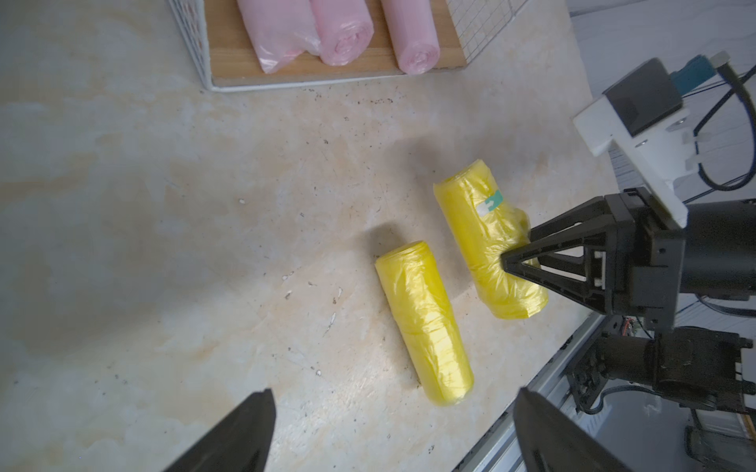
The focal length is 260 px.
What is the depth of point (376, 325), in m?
0.247
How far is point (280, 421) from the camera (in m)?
0.199
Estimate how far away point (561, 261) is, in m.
0.225
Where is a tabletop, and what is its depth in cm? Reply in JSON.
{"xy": [164, 205], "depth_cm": 17.9}
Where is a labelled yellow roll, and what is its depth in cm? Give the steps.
Pixel: (483, 236)
Edge pixels: (464, 168), (530, 317)
Size in pixels = √((530 - 464)² + (317 - 168)²) = 163 px
Real size ≈ 13.4 cm
Distance = focal length × real size / size in pixels = 260 × 13.4 / 163 = 21.4 cm
